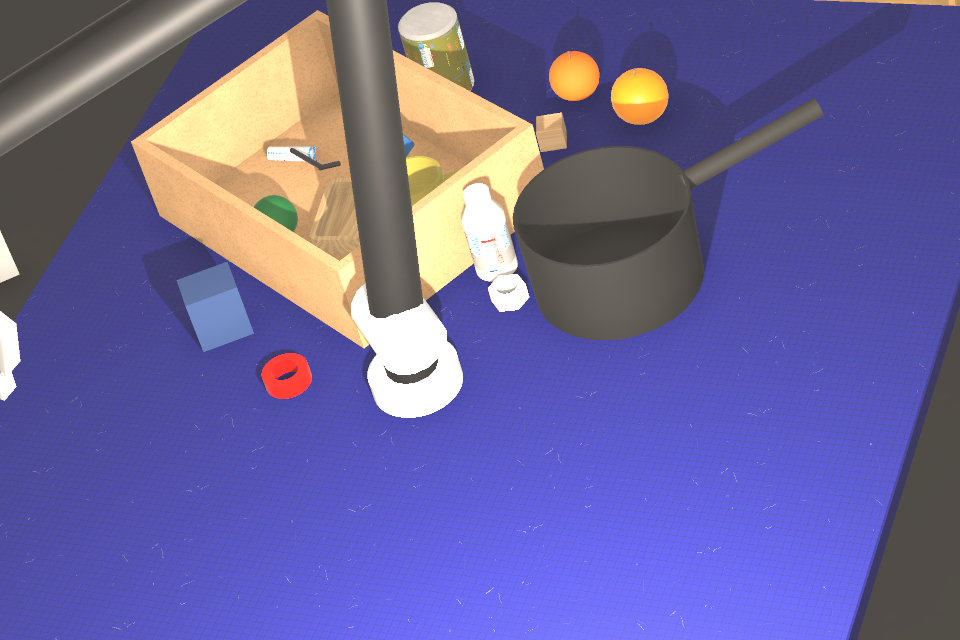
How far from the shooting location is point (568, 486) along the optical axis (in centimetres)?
285.7

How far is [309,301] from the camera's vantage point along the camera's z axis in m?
3.124

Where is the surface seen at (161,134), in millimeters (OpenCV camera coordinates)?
(-384, -224, 3268)

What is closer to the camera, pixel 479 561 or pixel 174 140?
pixel 479 561

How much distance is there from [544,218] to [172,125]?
496 millimetres

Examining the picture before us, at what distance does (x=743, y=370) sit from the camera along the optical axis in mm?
2927

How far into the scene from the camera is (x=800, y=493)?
2.780 metres

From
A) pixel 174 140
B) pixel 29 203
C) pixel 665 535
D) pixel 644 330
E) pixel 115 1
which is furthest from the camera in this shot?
pixel 115 1

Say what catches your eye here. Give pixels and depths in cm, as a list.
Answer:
- hex key (313, 161): 329.5 cm
- block (215, 306): 310.0 cm

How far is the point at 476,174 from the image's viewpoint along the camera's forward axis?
308.9 cm

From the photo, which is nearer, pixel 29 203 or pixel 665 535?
pixel 665 535

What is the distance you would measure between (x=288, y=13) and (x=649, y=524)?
43.14 inches

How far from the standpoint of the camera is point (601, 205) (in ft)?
10.239

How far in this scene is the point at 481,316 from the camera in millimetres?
3079

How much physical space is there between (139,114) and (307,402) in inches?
75.34

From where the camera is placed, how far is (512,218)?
3.161m

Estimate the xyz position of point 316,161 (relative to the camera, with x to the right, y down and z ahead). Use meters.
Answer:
(-0.199, -0.193, 3.295)

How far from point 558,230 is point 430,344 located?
26.8 centimetres
